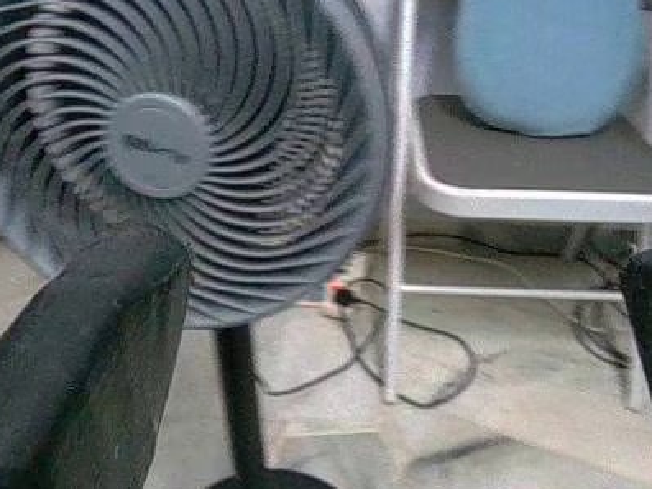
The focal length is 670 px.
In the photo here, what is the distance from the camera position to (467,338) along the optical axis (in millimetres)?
1176

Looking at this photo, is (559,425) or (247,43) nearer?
(247,43)

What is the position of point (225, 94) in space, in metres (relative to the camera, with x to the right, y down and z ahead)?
(-0.055, -0.083, 0.371)

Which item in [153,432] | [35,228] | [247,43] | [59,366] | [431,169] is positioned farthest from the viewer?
[431,169]

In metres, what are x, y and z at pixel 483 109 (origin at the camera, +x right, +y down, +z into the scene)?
(0.236, -0.203, 0.998)

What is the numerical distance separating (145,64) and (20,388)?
33.4cm

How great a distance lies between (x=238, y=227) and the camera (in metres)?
0.40

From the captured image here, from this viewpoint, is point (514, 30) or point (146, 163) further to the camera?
point (514, 30)

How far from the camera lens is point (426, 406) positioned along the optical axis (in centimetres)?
106.1

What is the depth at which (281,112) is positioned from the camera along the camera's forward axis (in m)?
0.37

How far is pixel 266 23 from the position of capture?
355mm

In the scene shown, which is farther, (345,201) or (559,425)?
(559,425)

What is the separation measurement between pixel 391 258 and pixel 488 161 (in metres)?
0.22

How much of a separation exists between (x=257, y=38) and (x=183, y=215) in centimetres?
11.4

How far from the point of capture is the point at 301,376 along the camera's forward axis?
43.81 inches

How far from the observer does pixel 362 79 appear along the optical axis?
359 mm

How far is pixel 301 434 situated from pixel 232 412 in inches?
15.04

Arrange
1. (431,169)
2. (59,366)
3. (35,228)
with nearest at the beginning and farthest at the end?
(59,366), (35,228), (431,169)

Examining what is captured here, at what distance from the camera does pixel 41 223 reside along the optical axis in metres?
0.42

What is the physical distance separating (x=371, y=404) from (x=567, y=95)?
1.829 ft

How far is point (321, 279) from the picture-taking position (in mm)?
410

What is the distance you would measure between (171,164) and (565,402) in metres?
0.87

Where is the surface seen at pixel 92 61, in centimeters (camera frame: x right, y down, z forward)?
(-12.9, -10.1, 37.3)
